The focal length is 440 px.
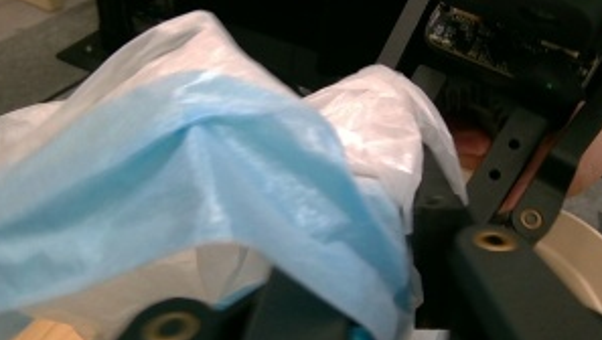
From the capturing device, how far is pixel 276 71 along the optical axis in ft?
5.09

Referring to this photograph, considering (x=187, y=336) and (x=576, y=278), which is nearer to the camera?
(x=187, y=336)

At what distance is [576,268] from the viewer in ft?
0.61

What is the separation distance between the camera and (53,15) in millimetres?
1808

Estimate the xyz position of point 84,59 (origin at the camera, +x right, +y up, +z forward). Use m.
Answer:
(-0.777, 0.400, 1.628)

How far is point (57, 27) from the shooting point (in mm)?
1759

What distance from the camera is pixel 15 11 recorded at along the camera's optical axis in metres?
1.79

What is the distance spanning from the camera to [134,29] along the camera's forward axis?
1677 mm

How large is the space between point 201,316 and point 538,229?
10.7 centimetres

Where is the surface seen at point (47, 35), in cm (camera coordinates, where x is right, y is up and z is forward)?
(-95.6, 51.3, 171.8)

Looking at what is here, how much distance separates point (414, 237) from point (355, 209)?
1.4cm

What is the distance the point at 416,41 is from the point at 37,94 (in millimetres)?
1637

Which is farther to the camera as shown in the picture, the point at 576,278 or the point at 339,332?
the point at 576,278

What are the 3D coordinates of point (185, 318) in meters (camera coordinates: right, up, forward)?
(-0.016, -0.021, 0.064)

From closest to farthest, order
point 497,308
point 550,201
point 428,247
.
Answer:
point 497,308 < point 428,247 < point 550,201

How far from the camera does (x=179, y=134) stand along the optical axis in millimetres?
72

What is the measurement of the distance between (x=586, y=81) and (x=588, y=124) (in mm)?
15

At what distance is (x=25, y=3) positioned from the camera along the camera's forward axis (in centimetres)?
183.8

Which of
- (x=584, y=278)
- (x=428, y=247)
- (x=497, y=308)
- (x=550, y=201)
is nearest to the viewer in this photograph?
(x=497, y=308)

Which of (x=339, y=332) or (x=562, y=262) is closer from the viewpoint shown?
(x=339, y=332)

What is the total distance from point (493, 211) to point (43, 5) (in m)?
2.15

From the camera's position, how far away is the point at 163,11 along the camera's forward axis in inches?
69.14

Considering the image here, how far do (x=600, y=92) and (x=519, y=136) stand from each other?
28 mm
